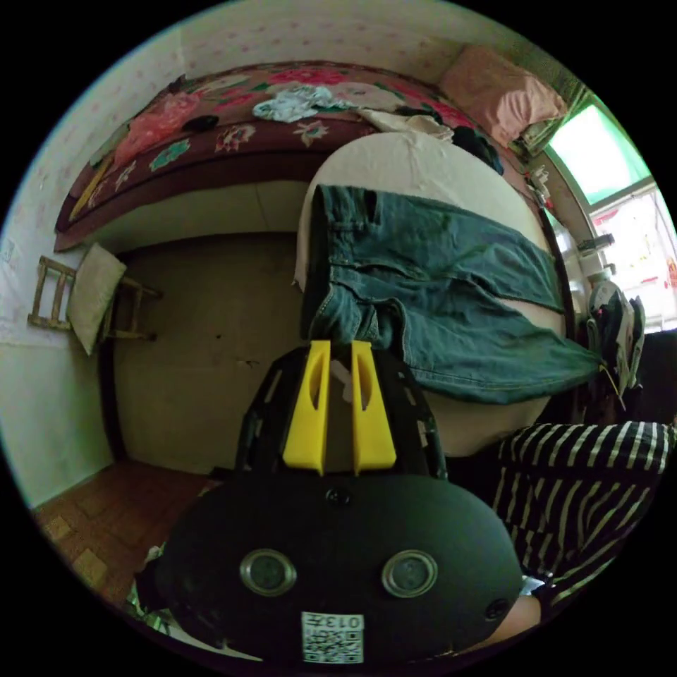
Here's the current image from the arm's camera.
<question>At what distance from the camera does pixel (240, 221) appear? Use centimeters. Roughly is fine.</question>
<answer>95 cm</answer>
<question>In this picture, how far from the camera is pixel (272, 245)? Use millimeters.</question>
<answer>1307 mm</answer>
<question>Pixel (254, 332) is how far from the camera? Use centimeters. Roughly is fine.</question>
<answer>127 cm</answer>
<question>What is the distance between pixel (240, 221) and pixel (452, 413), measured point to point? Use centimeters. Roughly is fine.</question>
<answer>137 cm</answer>
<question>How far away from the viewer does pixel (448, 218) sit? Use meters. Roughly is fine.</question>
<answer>0.47 m</answer>
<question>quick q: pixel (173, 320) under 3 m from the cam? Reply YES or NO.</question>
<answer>YES</answer>
